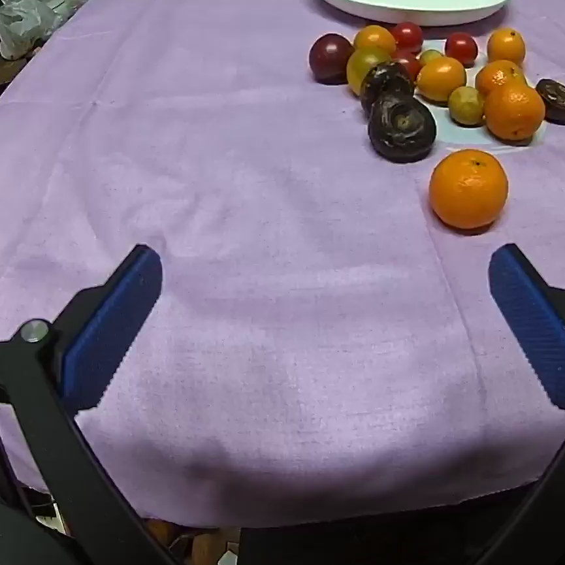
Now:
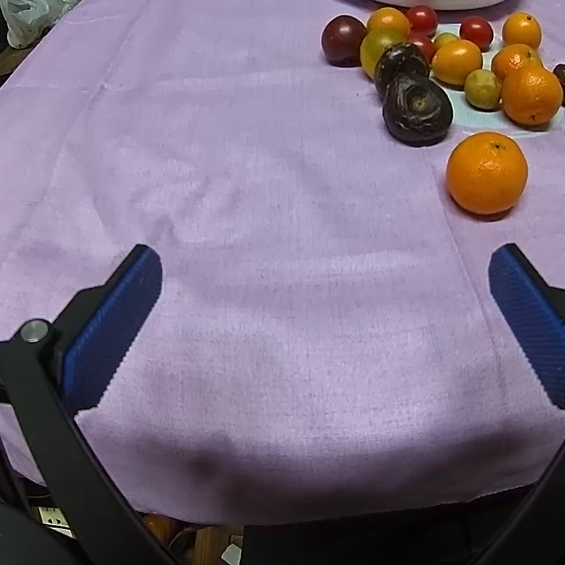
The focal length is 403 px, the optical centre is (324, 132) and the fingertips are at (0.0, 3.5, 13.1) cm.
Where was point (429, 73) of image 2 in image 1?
[413, 90]
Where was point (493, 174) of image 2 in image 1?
[474, 190]
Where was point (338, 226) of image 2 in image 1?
[323, 241]
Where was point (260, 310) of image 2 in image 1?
[249, 322]
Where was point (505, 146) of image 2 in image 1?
[485, 163]
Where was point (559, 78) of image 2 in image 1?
[541, 94]
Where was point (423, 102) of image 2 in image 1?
[407, 120]
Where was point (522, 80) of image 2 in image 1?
[504, 96]
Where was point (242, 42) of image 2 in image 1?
[230, 58]
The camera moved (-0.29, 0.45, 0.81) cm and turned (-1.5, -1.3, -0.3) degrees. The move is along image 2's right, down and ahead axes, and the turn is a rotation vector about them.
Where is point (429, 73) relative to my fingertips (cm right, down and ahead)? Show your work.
Match in image 1: (413, 90)
Lens distortion: small
Without the rotation = (413, 90) rotated by (1.5, 1.3, 0.3) degrees = (423, 80)
Disparity in y = 80 - 73 = 7 px, too small to triangulate
Depth by eye ≈ 27.9 cm
Right of the camera ≈ 7.5 cm
Down from the camera ≈ -4.2 cm
Offset = (right, down, depth) - fingertips = (7.5, -4.2, 27.9) - (0.0, 3.5, 13.1) = (7.5, -7.7, 14.8) cm
Between the fingers? no
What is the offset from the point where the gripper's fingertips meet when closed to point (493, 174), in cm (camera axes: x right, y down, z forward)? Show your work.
Match in image 1: (474, 190)
Lens distortion: too large to triangulate
Depth by eye ≈ 18.9 cm
Right of the camera ≈ 8.5 cm
Down from the camera ≈ 2.1 cm
Offset = (right, down, depth) - fingertips = (8.5, 2.1, 18.9) - (0.0, 3.5, 13.1) = (8.5, -1.4, 5.8) cm
Between the fingers? no
